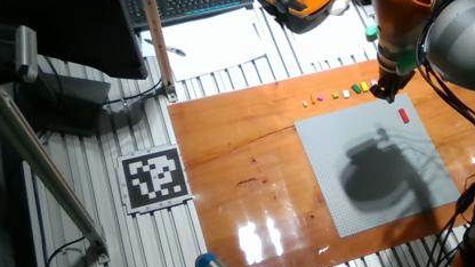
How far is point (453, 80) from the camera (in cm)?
87.9
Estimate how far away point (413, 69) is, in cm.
127.4
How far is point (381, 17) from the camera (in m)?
1.03
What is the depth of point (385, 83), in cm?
124.3
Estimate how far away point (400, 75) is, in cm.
119.8
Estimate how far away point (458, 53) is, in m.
0.84
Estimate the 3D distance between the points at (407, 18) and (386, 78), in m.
0.24
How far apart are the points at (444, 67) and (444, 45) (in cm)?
3.8
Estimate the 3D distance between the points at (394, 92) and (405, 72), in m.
0.13
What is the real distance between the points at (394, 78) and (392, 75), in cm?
0.9
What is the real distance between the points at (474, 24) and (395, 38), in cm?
24.3
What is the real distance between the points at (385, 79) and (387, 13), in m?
0.25
